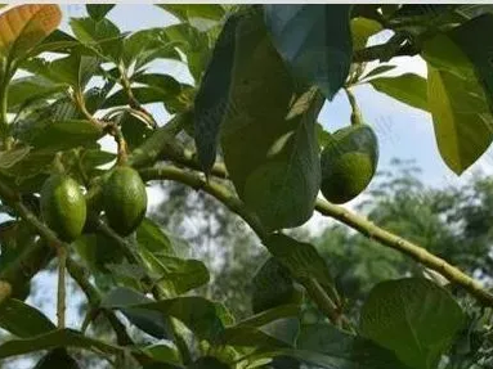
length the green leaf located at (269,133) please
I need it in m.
0.205 m
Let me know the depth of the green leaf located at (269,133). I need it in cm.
182.1 cm
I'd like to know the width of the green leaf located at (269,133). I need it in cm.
8.7 cm
